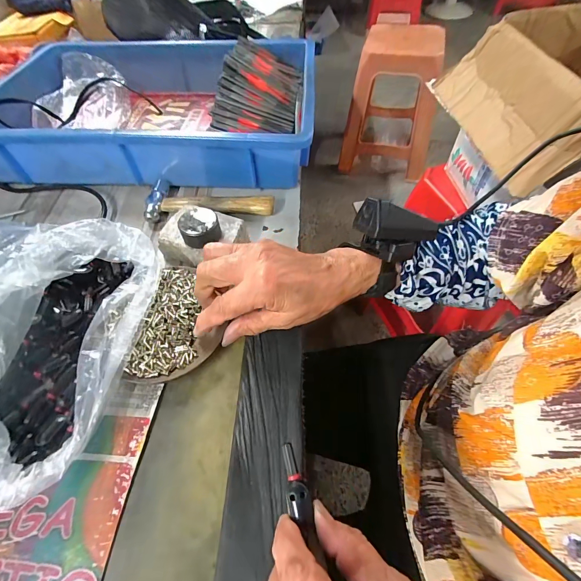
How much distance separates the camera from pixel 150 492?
0.226 metres

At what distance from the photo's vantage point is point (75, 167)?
40.3 cm

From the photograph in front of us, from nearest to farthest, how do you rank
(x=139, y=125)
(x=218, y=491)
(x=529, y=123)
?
(x=218, y=491) → (x=529, y=123) → (x=139, y=125)

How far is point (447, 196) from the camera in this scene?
61.0 centimetres

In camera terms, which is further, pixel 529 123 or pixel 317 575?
pixel 529 123

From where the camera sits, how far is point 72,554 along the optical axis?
205mm

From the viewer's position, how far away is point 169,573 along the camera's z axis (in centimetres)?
19.8

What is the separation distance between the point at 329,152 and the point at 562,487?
5.194 ft

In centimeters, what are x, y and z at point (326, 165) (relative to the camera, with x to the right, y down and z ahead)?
(17.2, -59.3, 154.2)

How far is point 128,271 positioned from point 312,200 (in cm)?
120.2

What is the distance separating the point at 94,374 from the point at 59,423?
44mm

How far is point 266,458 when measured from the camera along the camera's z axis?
230 millimetres

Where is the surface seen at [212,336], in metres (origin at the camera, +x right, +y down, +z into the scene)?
(-0.066, 0.039, 0.274)

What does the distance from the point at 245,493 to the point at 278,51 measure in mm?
590

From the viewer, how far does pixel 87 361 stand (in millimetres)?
248

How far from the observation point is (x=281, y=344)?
28.0 cm

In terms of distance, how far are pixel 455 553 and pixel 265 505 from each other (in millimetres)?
177

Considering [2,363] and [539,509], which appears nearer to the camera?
[539,509]

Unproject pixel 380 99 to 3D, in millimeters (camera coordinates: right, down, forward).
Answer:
(541, -1142, 1948)

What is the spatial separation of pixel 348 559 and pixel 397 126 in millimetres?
1929

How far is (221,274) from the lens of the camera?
25.0cm

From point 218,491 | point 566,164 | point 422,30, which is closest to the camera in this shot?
point 218,491

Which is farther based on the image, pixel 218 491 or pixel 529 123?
pixel 529 123
